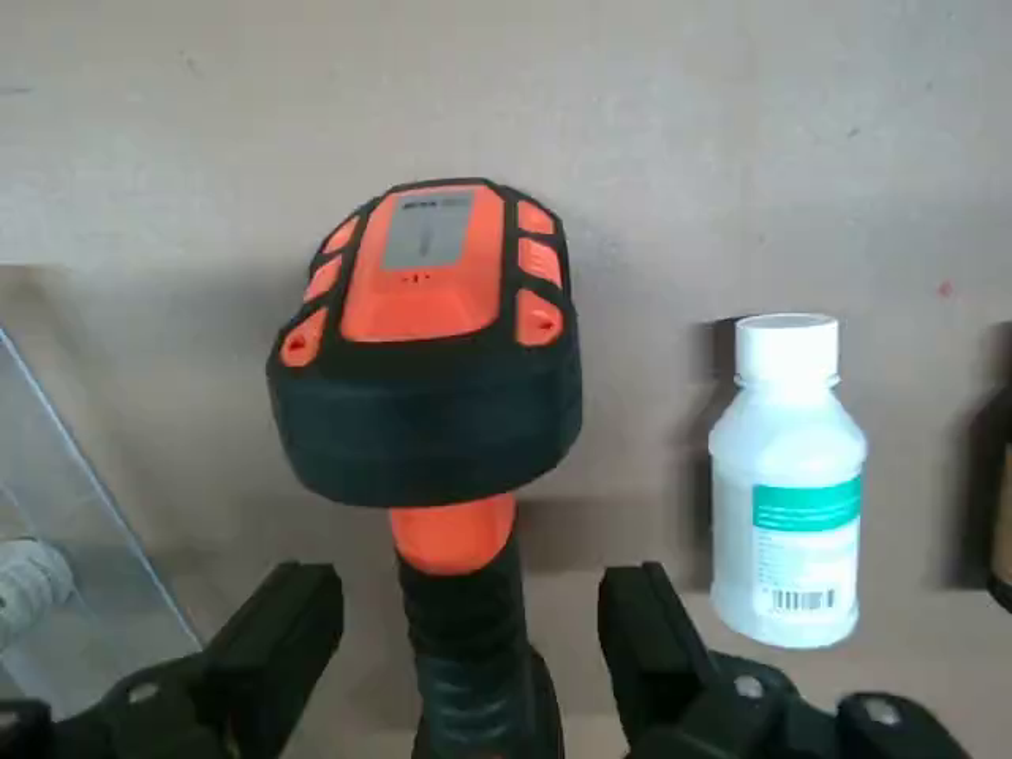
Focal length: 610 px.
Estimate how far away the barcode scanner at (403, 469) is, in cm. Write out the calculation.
Physical size ≈ 5.2 cm
Opposite edges: (294, 471), (552, 467)
Size in the image = √((552 - 294)² + (471 - 467)²) = 258 px
Distance = focal length × physical size / size in the image = 610 × 5.2 / 258 = 12.3 cm
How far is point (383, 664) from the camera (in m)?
0.238
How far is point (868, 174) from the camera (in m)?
0.192
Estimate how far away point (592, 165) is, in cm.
19.2
